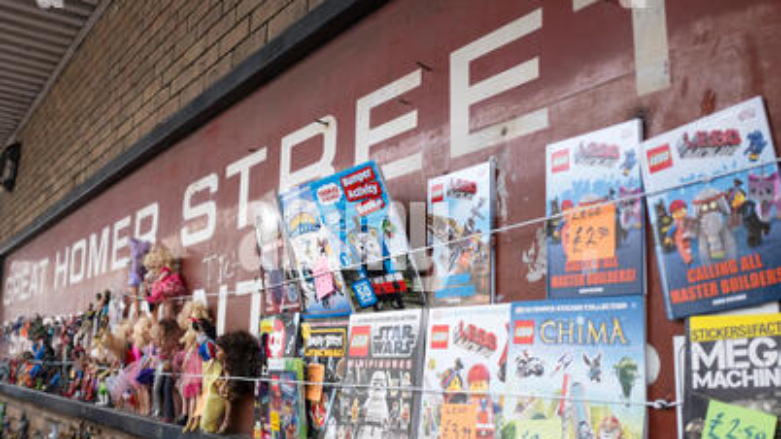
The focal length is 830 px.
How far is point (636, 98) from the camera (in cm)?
113.5
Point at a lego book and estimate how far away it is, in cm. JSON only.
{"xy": [576, 406], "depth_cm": 112.6}
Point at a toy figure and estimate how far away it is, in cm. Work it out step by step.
Pixel: (228, 377)
Edges: (206, 432), (247, 333)
Size in pixels = √((247 - 206)² + (432 - 333)²) = 107 px
Actual size ≈ 23.9 cm
Distance = focal length × actual size / size in pixels = 830 × 23.9 / 107 = 185.4 cm
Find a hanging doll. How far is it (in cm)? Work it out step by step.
Pixel: (195, 358)
Edges: (189, 430), (199, 303)
Size in pixels = √((199 - 189)² + (430 - 303)²) = 127 px
Actual size ≈ 31.0 cm
Distance = focal length × actual size / size in pixels = 830 × 31.0 / 127 = 202.6 cm
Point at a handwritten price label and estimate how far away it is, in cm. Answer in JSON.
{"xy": [739, 432], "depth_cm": 97.1}
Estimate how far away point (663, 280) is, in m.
1.071
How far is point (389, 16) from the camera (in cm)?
159.6
